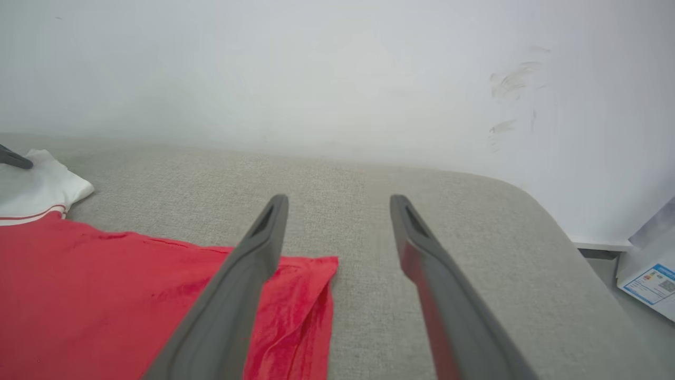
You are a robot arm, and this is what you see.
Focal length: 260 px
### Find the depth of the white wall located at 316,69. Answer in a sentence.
The white wall located at 316,69 lies at roughly 46.8 centimeters from the camera.

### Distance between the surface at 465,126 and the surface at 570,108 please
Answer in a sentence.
Measured point to point, the surface at 465,126 and the surface at 570,108 are 19.5 centimeters apart.

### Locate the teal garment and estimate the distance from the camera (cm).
This image doesn't seem to have a teal garment in it.

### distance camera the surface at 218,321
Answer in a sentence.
Along the camera's viewing axis, the surface at 218,321 is 6.0 centimeters out.

